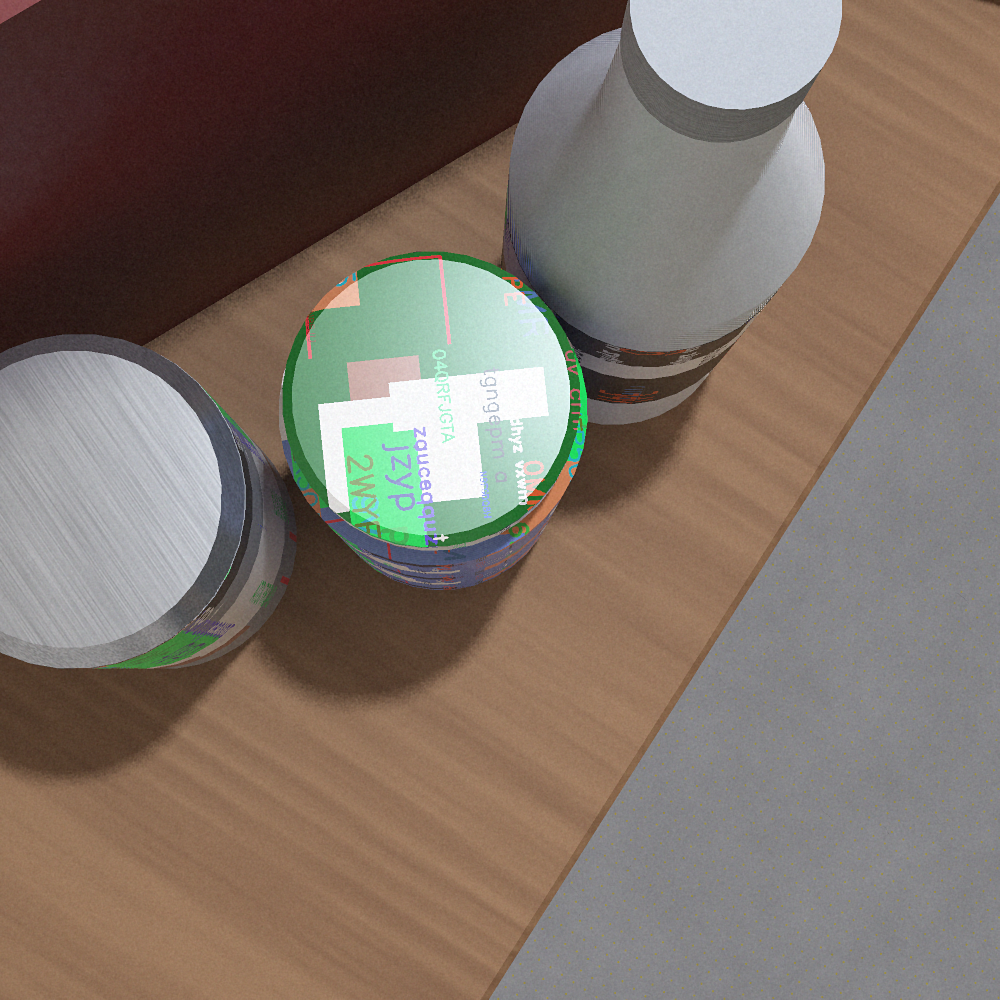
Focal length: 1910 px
Prompt: Verify: the can @ column 130, row 512 has smaller depth from the camera than the bottle @ column 669, row 189. Reply YES or NO.
Response: NO

Prompt: depth of the jar @ column 433, row 417
Response: Estimated at 35.1 cm.

Prompt: Need to know how much deeper the spot at column 841, row 632 is than the spot at column 508, row 339.
Response: It's 95.5 cm farther away.

Prompt: Relative to the camera, is the spot at column 238, row 541 farther off than the spot at column 148, row 285? Reply YES or NO.
Response: NO

Prompt: Between the spot at column 7, row 344 and the spot at column 589, row 994, what's closest to the camera?
Response: It looks like the spot at column 7, row 344 is nearer.

